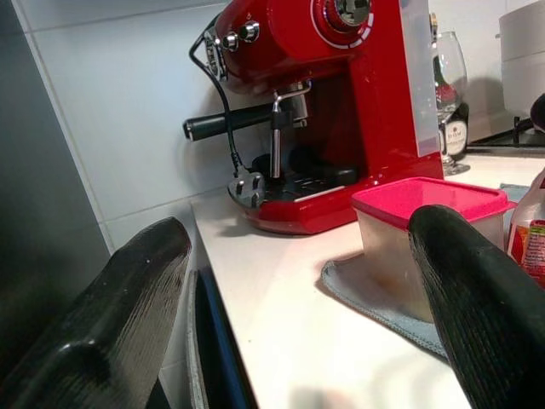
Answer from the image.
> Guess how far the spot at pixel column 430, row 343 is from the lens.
The spot at pixel column 430, row 343 sits 19 centimeters from the camera.
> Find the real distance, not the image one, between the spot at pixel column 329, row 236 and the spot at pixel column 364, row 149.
The direct distance between the spot at pixel column 329, row 236 and the spot at pixel column 364, row 149 works out to 12 centimeters.
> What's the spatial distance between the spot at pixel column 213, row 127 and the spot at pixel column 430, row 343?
The 3D distance between the spot at pixel column 213, row 127 and the spot at pixel column 430, row 343 comes to 35 centimeters.
